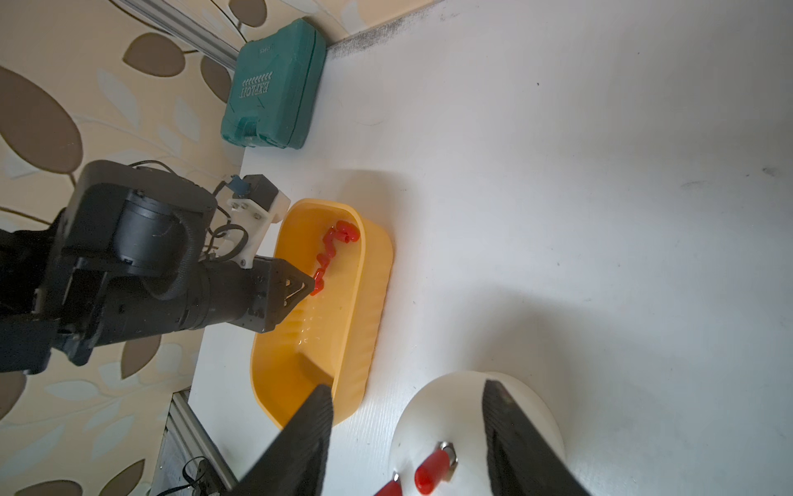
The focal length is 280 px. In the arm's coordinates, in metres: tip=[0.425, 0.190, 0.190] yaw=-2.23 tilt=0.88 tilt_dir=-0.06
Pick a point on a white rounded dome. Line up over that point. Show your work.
White rounded dome: at (451, 399)
Going straight down, the gripper lands at: (522, 347)
Offset right in the image ≈ -0.026 m
Offset up in the image ≈ -0.023 m
Image right, in the arm's axes = (cos(yaw), sin(yaw)) = (cos(-2.23), sin(-2.23)) = (-0.612, -0.790)
Image up, in the arm's axes = (-sin(yaw), cos(yaw)) = (0.790, -0.612)
Move = offset right × image right + offset up × image up = -0.026 × (-0.612, -0.790) + (-0.023) × (0.790, -0.612) = (-0.002, 0.035) m
Goal = tip + move = (0.425, 0.190) + (-0.002, 0.035) = (0.423, 0.225) m
Length of the move = √((-0.002)² + 0.035²) = 0.035 m
Lined up to begin with (within 0.02 m)? 0.035 ≥ 0.02, so no
